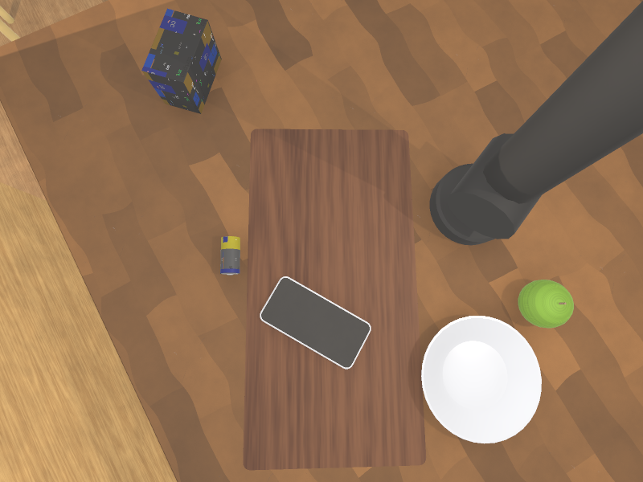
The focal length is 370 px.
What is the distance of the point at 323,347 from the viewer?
1.615ft

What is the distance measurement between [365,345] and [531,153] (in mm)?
311

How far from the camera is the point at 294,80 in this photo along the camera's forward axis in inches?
22.31

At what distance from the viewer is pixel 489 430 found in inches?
18.67

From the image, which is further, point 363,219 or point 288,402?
point 363,219

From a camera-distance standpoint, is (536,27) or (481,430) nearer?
(481,430)

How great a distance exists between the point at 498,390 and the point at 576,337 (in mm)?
138

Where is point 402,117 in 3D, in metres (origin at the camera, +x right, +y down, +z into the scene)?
(0.124, -0.189, 0.563)

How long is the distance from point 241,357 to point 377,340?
0.186 m

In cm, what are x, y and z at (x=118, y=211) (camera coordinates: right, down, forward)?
(-28.9, -4.2, 52.2)

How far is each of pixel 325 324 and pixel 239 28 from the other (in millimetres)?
475

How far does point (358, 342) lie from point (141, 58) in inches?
21.08

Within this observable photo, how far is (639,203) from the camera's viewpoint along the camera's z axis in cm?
55.4

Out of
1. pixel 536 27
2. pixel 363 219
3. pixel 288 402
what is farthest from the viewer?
pixel 536 27

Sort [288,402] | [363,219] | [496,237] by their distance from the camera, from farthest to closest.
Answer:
[363,219] > [288,402] > [496,237]

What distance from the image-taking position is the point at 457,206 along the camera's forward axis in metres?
0.454

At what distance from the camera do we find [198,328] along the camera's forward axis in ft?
1.635

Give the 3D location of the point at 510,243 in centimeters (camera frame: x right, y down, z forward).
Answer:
(27.6, 0.4, 53.5)

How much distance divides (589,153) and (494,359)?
31.8cm

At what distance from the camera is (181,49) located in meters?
0.479

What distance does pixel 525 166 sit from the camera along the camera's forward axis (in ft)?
1.117

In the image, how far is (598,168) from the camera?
561 mm

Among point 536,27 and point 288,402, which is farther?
point 536,27
